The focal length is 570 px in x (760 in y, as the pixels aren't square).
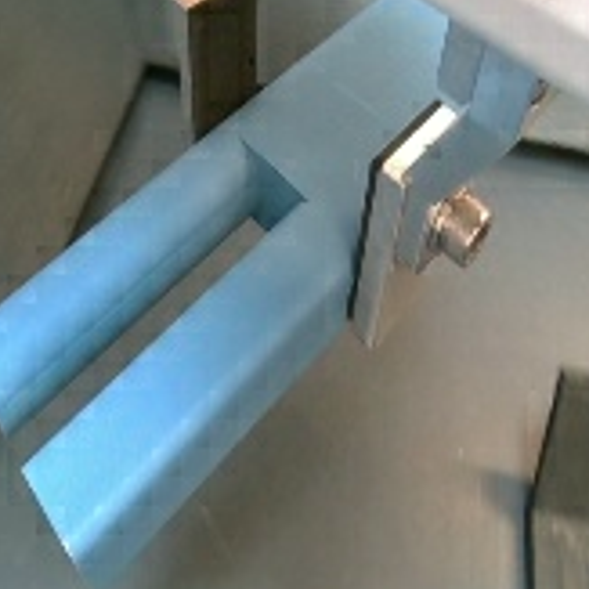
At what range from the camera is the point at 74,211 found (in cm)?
26.0

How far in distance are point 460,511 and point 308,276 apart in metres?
0.116

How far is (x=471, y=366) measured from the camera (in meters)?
0.243

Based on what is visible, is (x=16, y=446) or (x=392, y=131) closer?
(x=392, y=131)

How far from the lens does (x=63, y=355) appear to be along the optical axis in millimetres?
134

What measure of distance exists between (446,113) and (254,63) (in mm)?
66

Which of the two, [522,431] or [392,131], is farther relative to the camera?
[522,431]

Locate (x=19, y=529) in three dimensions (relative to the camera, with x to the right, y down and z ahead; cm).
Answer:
(-10.2, 6.5, 19.9)

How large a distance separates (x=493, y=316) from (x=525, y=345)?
0.016 m

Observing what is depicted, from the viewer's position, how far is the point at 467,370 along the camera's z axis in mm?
242

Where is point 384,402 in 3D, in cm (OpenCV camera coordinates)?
(3.7, 3.3, 23.3)

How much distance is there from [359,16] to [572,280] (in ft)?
0.480

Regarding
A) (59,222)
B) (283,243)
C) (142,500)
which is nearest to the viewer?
(142,500)

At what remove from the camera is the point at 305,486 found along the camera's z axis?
0.214m

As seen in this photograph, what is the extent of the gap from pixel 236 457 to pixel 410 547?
69 mm

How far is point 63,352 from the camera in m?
0.134

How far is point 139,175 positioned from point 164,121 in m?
0.032

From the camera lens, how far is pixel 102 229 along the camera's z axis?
0.474 ft

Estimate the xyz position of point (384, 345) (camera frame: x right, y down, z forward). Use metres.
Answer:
(0.038, 0.017, 0.246)

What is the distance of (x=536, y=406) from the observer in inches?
9.28

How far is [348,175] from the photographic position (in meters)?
0.154

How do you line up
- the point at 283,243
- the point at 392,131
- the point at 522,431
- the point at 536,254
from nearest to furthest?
the point at 283,243 < the point at 392,131 < the point at 522,431 < the point at 536,254

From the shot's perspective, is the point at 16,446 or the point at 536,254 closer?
the point at 16,446
